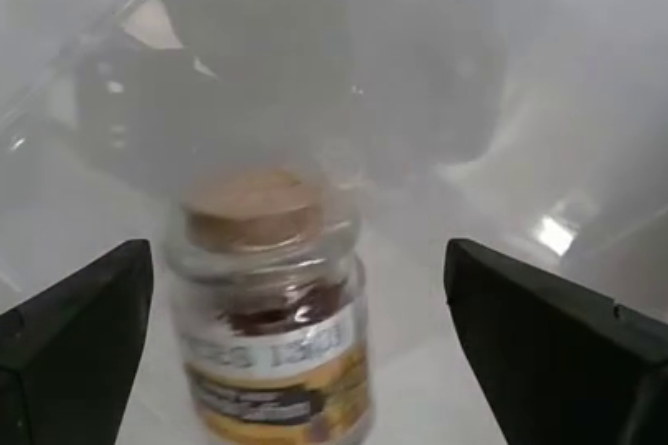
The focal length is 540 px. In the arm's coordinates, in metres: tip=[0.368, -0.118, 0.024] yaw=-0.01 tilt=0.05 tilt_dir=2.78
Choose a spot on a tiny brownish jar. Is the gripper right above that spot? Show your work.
Tiny brownish jar: pixel (235, 276)
Going straight down, the gripper lands at: (306, 260)
Offset right in the image ≈ -0.014 m
Offset up in the image ≈ 0.002 m
Image right, in the arm's axes = (cos(yaw), sin(yaw)) = (cos(-0.01), sin(-0.01)) = (1.000, -0.010)
Image up, in the arm's axes = (-sin(yaw), cos(yaw)) = (0.010, 1.000)
Move = offset right × image right + offset up × image up = -0.014 × (1.000, -0.010) + 0.002 × (0.010, 1.000) = (-0.014, 0.002) m
Target = tip + move = (0.368, -0.118) + (-0.014, 0.002) = (0.354, -0.116) m
Distance to move = √((-0.014)² + 0.002²) = 0.014 m
Lined up (within 0.02 m)? 0.014 < 0.02, so yes
